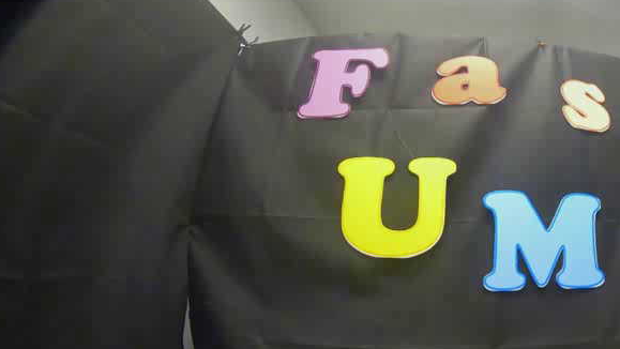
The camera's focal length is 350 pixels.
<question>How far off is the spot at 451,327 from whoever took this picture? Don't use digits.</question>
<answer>seventy-one centimetres</answer>
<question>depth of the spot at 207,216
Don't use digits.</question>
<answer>one hundred seven centimetres</answer>
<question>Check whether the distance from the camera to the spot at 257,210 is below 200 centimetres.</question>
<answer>yes</answer>
